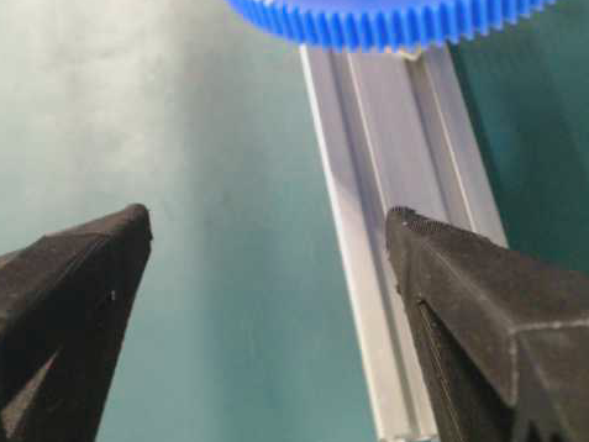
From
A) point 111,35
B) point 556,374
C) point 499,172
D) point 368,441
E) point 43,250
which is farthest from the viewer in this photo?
point 111,35

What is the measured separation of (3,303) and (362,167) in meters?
0.224

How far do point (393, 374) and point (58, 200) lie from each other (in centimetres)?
16.8

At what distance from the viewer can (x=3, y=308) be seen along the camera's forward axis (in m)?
0.096

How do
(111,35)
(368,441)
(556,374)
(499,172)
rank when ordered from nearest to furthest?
1. (556,374)
2. (368,441)
3. (499,172)
4. (111,35)

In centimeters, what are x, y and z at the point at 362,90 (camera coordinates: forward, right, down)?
(32.7, 2.8, -5.3)

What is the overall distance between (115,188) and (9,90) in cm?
8.2

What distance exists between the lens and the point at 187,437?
11.74 inches

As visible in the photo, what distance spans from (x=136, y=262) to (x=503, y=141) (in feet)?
0.739

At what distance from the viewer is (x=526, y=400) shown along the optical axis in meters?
0.090

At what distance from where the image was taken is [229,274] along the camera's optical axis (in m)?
0.324

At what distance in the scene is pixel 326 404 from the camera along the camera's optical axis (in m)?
0.297

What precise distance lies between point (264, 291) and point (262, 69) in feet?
0.354

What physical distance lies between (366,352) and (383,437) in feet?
0.097

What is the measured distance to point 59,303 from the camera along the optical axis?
0.107 meters

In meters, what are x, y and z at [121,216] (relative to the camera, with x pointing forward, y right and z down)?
(0.141, -0.030, -0.001)

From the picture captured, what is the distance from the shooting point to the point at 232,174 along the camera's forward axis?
34.4 cm

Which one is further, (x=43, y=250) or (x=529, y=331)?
(x=43, y=250)

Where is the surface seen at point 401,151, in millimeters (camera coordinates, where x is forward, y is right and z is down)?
(311, 41, -27)

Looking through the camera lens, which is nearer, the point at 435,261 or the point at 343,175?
the point at 435,261

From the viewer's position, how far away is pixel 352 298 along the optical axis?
0.288m

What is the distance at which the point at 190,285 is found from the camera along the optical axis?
324mm

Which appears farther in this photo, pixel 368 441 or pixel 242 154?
pixel 242 154
